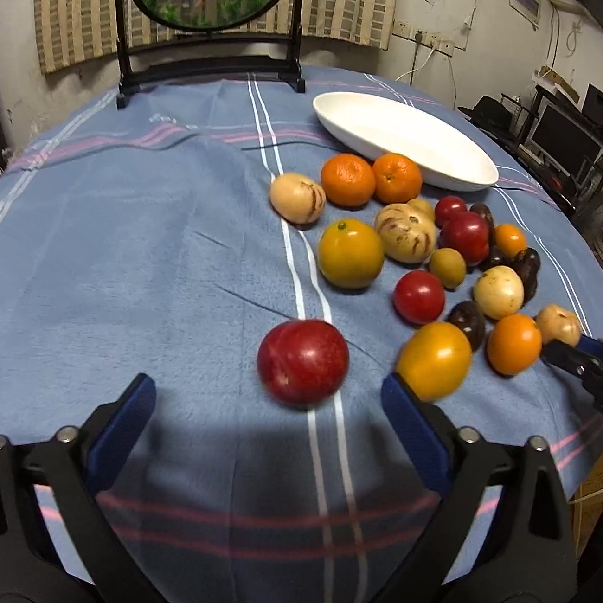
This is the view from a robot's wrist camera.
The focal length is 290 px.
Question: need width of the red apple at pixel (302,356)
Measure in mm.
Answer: Just about 37 mm.

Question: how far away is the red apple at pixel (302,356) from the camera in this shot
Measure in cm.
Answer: About 10.4 cm.

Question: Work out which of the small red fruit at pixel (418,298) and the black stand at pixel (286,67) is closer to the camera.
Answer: the small red fruit

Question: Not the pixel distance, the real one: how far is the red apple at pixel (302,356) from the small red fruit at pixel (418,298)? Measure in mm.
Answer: Best guess: 81 mm.

